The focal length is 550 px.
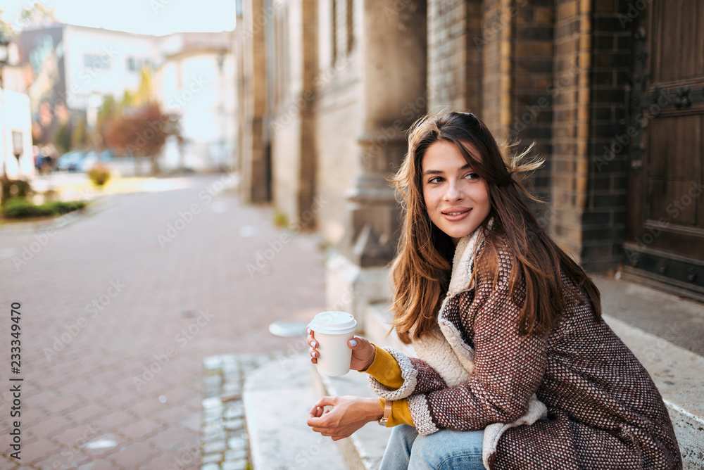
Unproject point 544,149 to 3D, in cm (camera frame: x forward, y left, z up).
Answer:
(381, -133, 59)

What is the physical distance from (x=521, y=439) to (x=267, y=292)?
5454 millimetres

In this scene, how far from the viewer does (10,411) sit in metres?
3.61

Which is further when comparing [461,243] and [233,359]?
[233,359]

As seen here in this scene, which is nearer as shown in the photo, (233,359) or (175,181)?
(233,359)

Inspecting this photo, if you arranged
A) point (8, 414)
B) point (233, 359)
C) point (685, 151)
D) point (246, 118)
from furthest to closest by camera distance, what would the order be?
1. point (246, 118)
2. point (233, 359)
3. point (8, 414)
4. point (685, 151)

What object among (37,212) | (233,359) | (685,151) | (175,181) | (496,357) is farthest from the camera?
(175,181)

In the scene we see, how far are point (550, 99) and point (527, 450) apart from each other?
2858 mm

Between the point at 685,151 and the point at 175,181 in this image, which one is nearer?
the point at 685,151

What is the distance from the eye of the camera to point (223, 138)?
43844 mm

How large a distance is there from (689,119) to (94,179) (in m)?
23.8

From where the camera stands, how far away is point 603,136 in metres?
3.50

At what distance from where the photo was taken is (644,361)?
2.34 m

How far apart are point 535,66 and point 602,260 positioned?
1374mm

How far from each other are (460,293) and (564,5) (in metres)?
2.77

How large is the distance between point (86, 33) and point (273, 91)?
39.6 m

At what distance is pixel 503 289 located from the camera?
152 centimetres

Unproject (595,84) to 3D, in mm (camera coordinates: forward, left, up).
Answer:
(3426, -1509, 937)

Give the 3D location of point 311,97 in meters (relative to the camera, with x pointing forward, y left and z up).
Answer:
(11.57, 0.85, 2.88)

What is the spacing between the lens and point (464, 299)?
1653mm

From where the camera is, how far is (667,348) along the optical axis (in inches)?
95.7

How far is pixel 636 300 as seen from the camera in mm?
3111

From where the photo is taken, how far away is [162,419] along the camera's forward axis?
3580mm
